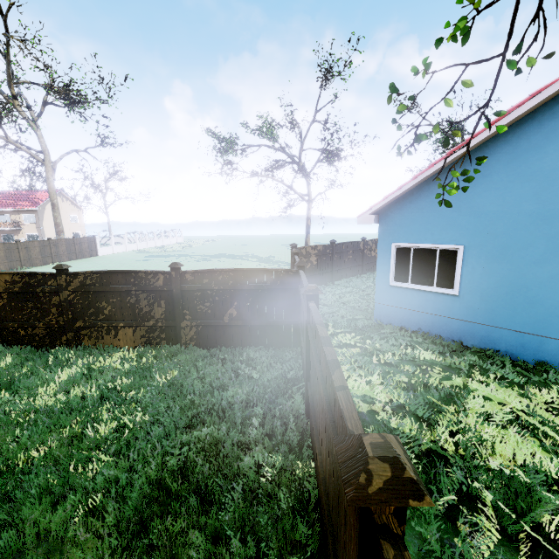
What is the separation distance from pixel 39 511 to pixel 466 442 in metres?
5.98

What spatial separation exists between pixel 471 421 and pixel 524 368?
3.48 metres

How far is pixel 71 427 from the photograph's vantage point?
4.83 meters

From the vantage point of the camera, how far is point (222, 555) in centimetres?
304

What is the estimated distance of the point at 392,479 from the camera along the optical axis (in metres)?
1.14

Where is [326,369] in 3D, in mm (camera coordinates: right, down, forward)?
(457, 884, 2732)

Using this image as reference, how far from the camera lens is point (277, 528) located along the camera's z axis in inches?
130

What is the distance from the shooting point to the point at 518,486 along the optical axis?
3730 mm

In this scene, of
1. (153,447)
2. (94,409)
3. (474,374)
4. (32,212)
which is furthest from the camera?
(32,212)

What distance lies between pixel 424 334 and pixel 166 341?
25.6 ft

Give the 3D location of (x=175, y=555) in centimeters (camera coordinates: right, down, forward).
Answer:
(-110, 294, 298)

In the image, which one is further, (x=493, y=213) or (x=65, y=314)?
(x=65, y=314)

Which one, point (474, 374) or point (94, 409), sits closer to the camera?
point (94, 409)

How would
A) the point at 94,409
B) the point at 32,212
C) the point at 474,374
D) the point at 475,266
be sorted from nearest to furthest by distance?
the point at 94,409 → the point at 474,374 → the point at 475,266 → the point at 32,212

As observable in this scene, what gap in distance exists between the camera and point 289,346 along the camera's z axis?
7.92 meters

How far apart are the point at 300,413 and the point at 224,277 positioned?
13.0 feet

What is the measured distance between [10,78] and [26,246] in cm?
2450

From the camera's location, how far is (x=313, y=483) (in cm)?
382

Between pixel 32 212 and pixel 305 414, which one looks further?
pixel 32 212

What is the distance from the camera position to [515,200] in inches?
266

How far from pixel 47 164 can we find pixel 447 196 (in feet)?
157

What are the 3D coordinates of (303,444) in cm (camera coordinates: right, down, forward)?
(39, 269, 457)

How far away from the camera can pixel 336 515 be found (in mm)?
2244
